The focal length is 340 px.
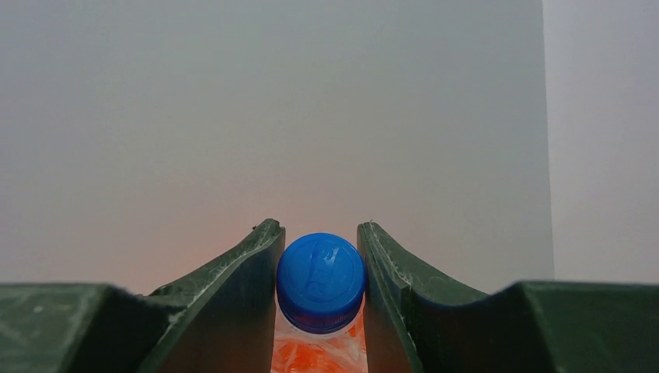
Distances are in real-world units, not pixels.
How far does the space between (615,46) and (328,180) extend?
1.131 ft

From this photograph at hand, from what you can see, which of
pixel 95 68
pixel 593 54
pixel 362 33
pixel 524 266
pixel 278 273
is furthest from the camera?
pixel 524 266

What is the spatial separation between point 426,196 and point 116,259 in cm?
37.4

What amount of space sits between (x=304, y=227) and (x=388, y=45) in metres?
0.231

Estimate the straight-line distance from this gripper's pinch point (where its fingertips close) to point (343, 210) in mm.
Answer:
272

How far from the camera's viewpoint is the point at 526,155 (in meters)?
0.482

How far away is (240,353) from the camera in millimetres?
78

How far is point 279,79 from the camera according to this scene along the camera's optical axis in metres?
0.345

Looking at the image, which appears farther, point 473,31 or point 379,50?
point 473,31

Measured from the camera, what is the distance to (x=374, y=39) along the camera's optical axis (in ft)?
1.195

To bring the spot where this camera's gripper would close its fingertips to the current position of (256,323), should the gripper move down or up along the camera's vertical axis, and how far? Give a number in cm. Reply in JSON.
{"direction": "down", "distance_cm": 2.0}

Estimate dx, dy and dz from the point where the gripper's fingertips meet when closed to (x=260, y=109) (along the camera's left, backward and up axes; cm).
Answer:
(6.6, -20.0, 9.8)

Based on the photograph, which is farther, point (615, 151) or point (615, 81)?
point (615, 151)

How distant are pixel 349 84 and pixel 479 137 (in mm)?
199

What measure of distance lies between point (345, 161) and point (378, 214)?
3.39 inches

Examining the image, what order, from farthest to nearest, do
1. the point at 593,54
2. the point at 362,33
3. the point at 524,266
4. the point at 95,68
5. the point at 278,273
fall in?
the point at 524,266, the point at 593,54, the point at 362,33, the point at 95,68, the point at 278,273

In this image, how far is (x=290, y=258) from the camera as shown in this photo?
109 millimetres

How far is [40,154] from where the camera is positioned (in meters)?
0.303

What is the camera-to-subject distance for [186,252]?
1.246ft

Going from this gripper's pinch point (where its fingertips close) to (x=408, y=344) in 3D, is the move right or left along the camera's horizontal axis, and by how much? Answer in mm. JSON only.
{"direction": "right", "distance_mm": 19}

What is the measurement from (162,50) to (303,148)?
0.167 m

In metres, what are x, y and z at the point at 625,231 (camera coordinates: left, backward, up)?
(-0.394, -0.439, -0.060)

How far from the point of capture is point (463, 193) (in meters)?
0.468

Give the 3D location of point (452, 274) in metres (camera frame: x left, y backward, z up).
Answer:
(-0.192, -0.514, -0.136)

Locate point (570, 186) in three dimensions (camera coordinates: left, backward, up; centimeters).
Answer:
(-35.7, -49.1, 0.0)

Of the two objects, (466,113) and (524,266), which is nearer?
(466,113)

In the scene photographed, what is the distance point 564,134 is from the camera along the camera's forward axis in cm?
46.0
